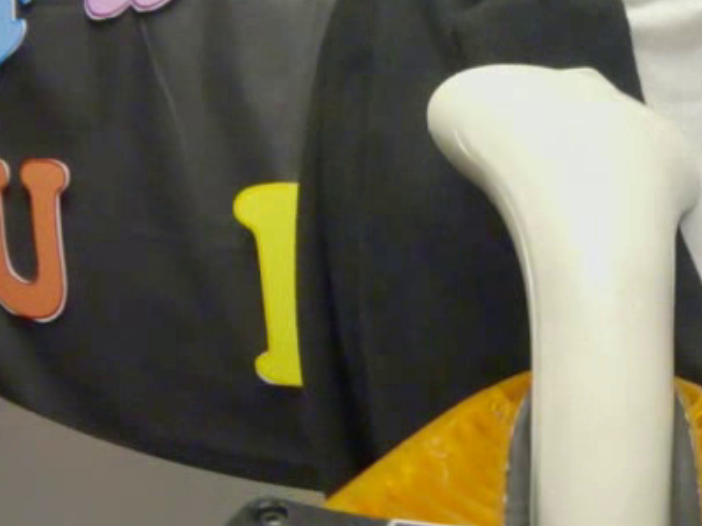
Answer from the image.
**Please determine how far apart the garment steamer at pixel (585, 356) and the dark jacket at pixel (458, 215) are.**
12.4 centimeters

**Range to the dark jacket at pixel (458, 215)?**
22.4 centimeters

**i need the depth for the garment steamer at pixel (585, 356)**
10.8 centimeters

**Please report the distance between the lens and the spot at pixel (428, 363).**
23.3 centimeters

